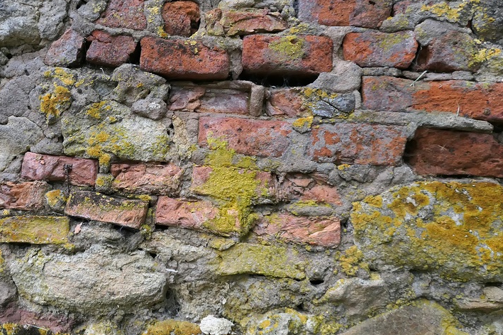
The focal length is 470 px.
1. How far back from the lens is the red brick at pixel x=455, y=99?
(A) 60.2 cm
(B) 30.1 cm
(A) 60.2 cm
2. What is the longest measurement of the gray stone at pixel x=89, y=279?
(A) 56.5 cm
(B) 20.1 cm
(C) 33.7 cm
(B) 20.1 cm
3. How far is it from the red brick at pixel x=455, y=99 over to the gray stone at pixel x=89, y=279?
(A) 18.6 cm
(B) 88.5 cm
(C) 31.3 cm
(D) 52.6 cm
(D) 52.6 cm
